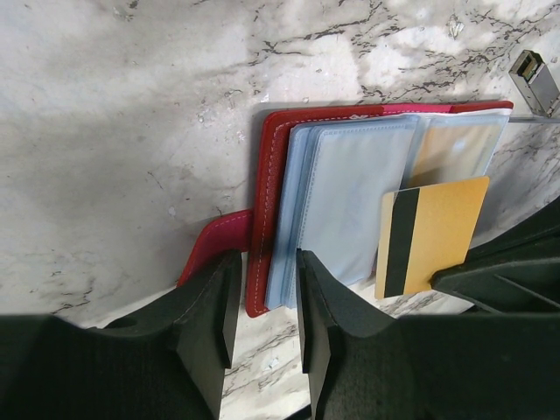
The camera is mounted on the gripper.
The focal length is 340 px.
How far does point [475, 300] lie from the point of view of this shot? Somewhere near 22 centimeters.
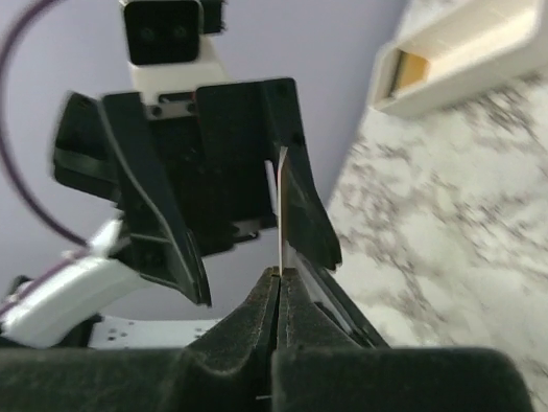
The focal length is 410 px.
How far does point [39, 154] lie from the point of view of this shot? Somewhere near 69 centimeters.
